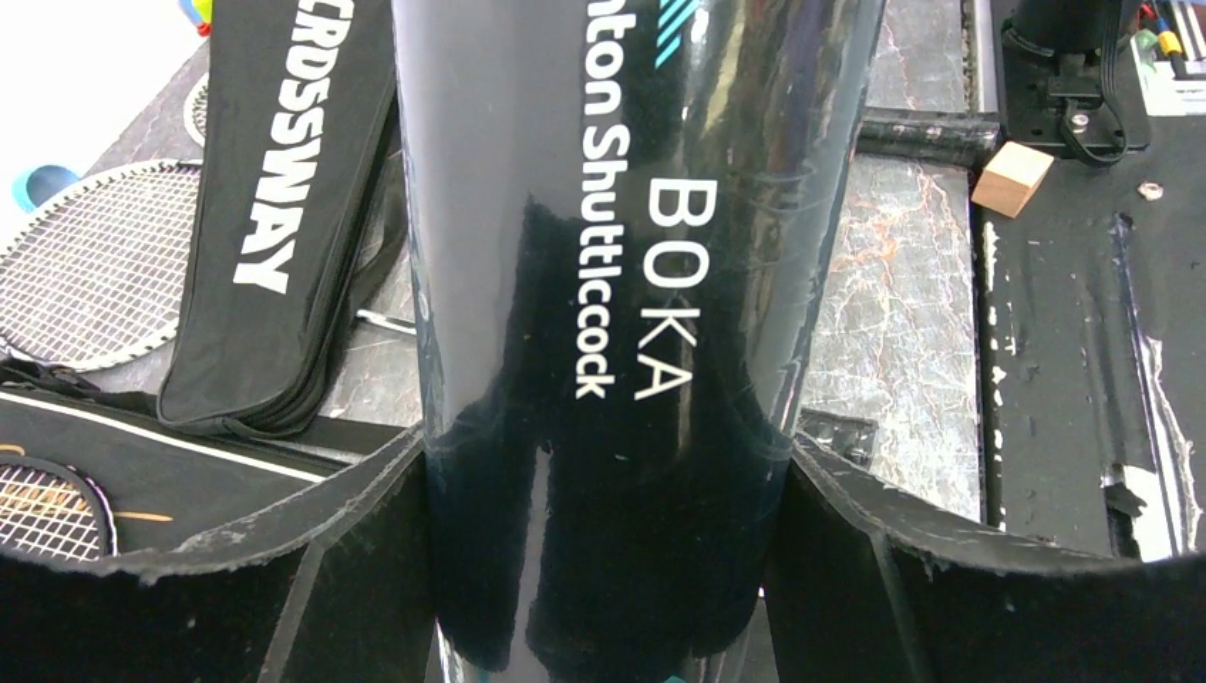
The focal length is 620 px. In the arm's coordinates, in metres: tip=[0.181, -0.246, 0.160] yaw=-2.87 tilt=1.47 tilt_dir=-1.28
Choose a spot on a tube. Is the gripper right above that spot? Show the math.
Tube: pixel (630, 127)
Spot straight below the gripper: (604, 420)
Offset right in the image ≈ 0.025 m
Offset up in the image ≈ -0.009 m, after correcting for the viewing angle (in raw pixels, the point is above the landing spot)
Image right, in the arm's axes = (cos(yaw), sin(yaw)) = (cos(-2.87), sin(-2.87)) = (-0.963, -0.268)
Image up, in the arm's axes = (-sin(yaw), cos(yaw)) = (0.268, -0.963)
Move = offset right * image right + offset up * image up = 0.025 * (-0.963, -0.268) + (-0.009) * (0.268, -0.963) = (-0.026, 0.002) m
Target = tip + move = (0.181, -0.246) + (-0.026, 0.002) = (0.155, -0.244) m
Length of the move = sqrt((-0.026)^2 + 0.002^2) = 0.026 m
Lined up (within 0.02 m)? 0.026 >= 0.02, so no
